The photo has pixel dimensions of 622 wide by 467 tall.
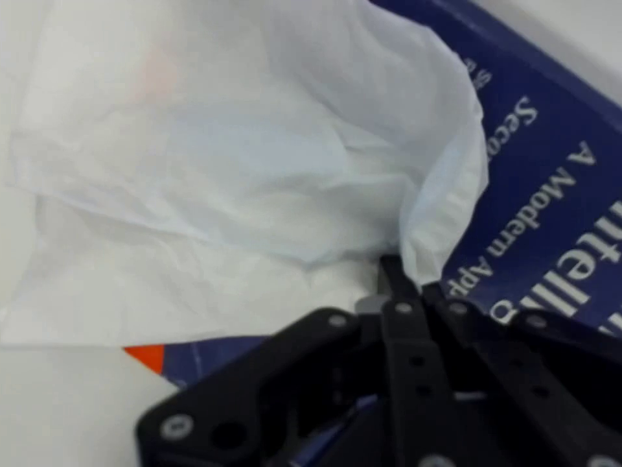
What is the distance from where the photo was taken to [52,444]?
287 mm

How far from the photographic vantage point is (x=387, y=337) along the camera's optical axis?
108 mm

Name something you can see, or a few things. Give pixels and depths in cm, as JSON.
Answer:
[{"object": "paper towel", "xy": [188, 175], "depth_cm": 17.4}, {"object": "book", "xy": [558, 207], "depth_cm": 15.1}]

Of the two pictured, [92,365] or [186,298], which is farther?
[92,365]

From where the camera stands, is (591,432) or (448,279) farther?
(448,279)

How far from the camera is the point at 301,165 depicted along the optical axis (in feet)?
0.536

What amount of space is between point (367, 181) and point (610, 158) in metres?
0.074

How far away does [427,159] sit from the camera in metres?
0.155

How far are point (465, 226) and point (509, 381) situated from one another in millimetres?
68

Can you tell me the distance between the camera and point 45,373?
0.272m

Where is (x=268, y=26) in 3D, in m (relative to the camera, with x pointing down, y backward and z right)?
(-0.067, -0.156, -0.014)

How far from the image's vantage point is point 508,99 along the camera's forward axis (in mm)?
147

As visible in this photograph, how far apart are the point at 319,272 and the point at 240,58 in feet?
0.261

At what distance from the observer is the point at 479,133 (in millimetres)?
145

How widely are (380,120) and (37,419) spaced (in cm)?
26.9

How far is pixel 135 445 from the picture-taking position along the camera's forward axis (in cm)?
7.9

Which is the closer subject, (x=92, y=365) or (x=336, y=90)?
(x=336, y=90)

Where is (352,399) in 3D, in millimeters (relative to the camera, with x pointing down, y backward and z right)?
(44, -124, 11)
